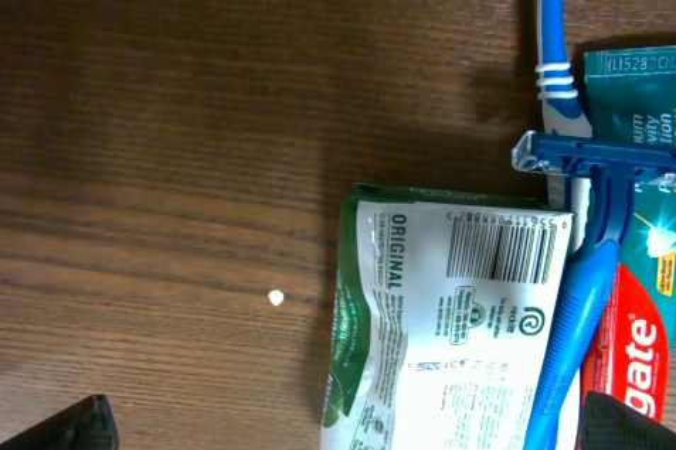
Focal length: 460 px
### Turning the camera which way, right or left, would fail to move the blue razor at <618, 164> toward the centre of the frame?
left

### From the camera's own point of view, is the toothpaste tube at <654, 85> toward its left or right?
right

